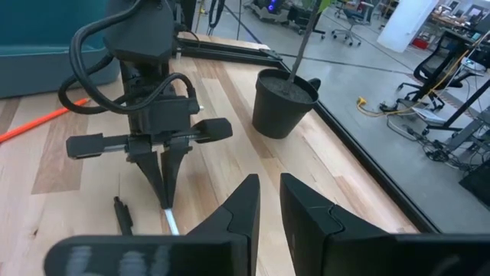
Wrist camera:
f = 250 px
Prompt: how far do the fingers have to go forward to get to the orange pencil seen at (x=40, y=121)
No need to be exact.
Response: About 10 inches

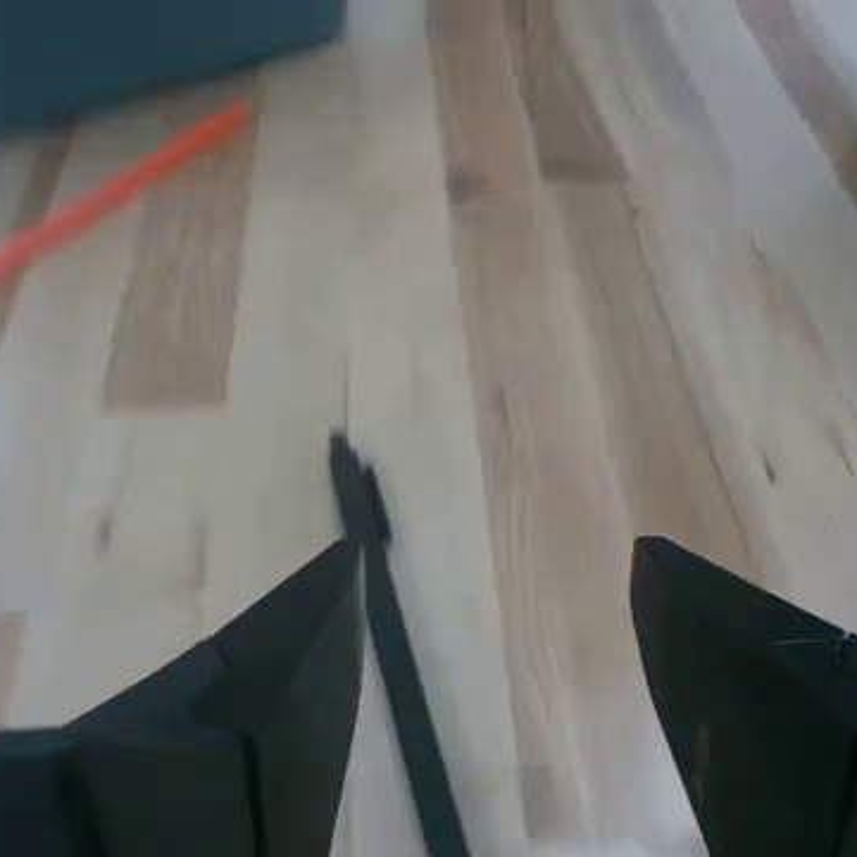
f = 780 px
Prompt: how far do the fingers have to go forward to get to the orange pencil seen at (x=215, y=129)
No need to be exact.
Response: About 12 inches

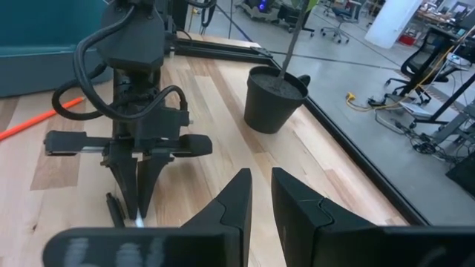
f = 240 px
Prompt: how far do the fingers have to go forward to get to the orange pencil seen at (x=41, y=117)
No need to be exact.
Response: About 10 inches

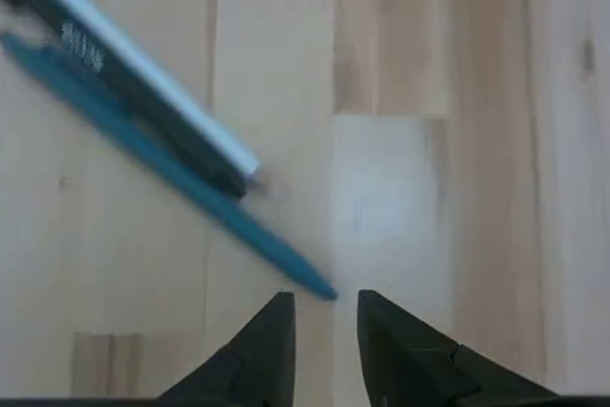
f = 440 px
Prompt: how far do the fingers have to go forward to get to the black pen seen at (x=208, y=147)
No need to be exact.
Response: About 2 inches

